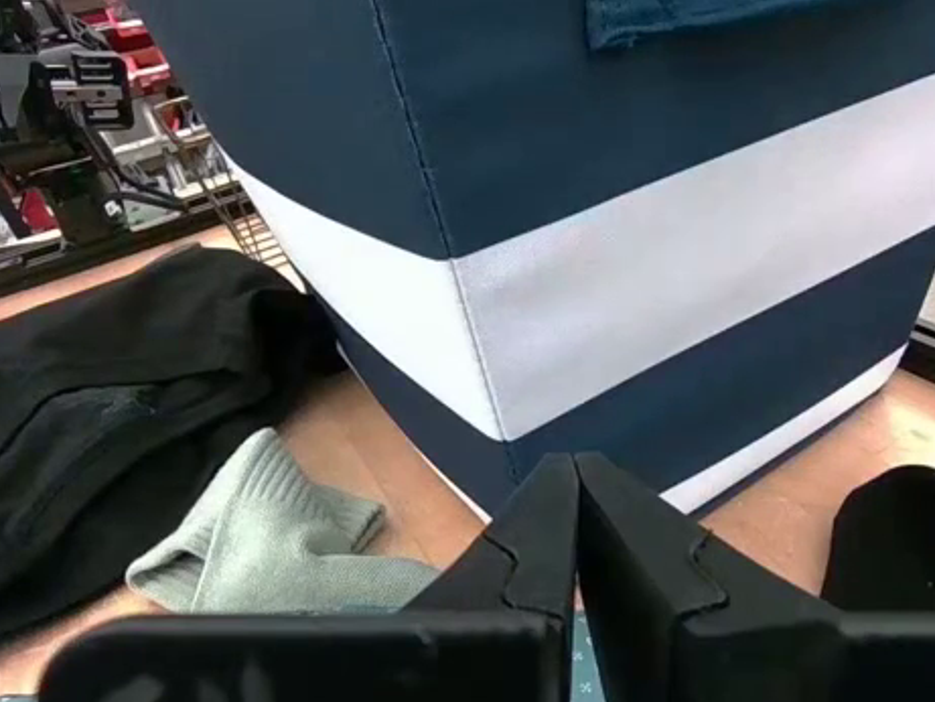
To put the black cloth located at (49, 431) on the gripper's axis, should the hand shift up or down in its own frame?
down
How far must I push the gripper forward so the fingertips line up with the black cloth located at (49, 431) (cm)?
20.3
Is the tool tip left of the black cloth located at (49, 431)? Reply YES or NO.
NO
